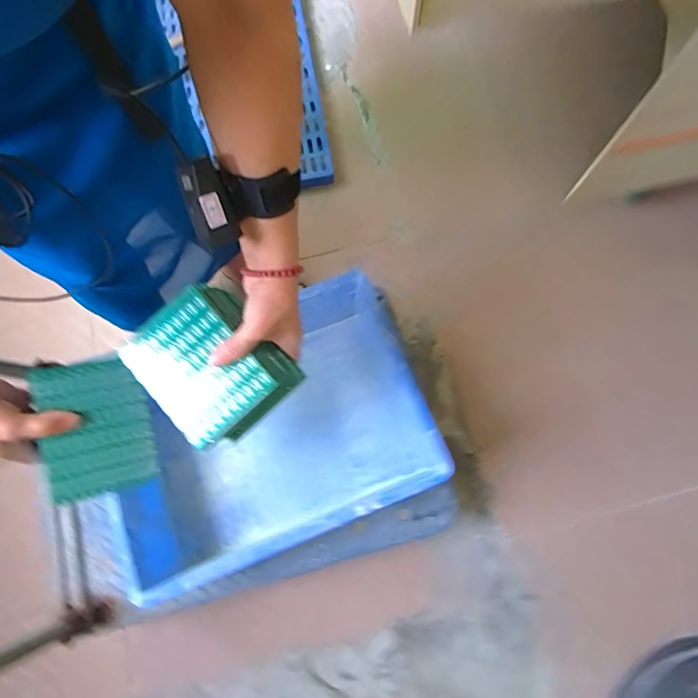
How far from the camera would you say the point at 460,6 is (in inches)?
28.36

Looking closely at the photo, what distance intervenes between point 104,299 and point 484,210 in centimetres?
124.6

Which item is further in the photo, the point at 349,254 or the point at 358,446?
the point at 349,254

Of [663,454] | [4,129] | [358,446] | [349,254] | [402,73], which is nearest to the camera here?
[4,129]

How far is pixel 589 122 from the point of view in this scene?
1.238m

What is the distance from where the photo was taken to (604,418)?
3.320 feet

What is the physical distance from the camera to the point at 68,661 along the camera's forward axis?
2.995ft

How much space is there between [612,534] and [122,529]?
956mm

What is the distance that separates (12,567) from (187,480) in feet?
1.635

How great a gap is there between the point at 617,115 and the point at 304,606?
137.8 centimetres

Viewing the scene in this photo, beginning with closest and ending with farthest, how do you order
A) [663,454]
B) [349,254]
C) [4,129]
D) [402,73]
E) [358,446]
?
[4,129]
[358,446]
[663,454]
[349,254]
[402,73]

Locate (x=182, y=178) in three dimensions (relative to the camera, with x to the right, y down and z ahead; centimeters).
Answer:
(-13.3, -13.6, 37.1)

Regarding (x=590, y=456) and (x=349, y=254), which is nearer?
(x=590, y=456)

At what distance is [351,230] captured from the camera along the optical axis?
3.949ft

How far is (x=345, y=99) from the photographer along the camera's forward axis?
1.285 metres

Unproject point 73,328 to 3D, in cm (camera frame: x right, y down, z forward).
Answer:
(-65.7, -4.9, 111.1)

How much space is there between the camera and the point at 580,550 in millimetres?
1005

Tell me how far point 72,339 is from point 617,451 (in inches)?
49.75

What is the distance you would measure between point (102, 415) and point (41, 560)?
749mm

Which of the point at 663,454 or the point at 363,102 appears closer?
the point at 663,454

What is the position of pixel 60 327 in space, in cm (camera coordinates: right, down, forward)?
(-68.2, -5.0, 110.0)

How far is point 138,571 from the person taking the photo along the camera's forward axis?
0.660 metres

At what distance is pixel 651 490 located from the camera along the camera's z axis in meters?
0.967
